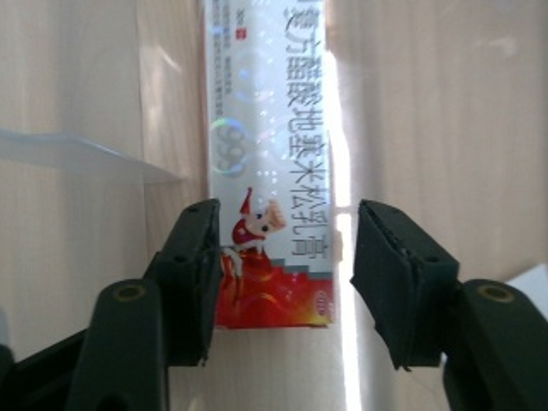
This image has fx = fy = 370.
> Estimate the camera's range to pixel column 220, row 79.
12.3 centimetres
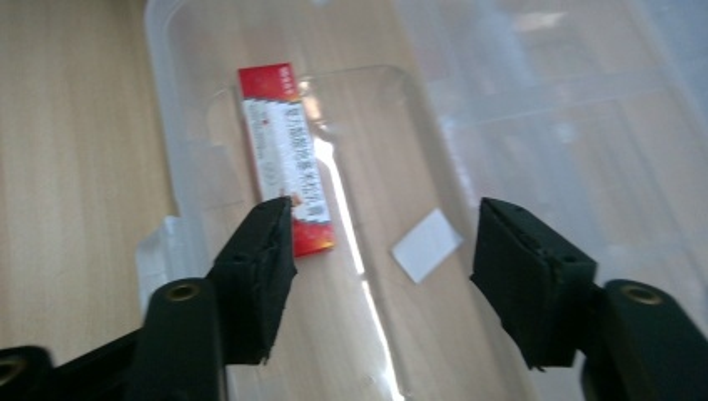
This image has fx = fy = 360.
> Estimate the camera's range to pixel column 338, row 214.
27.1 centimetres
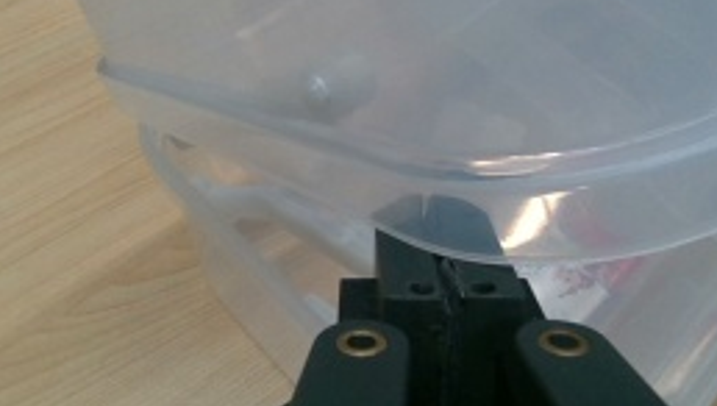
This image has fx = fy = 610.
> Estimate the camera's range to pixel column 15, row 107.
33.0 centimetres
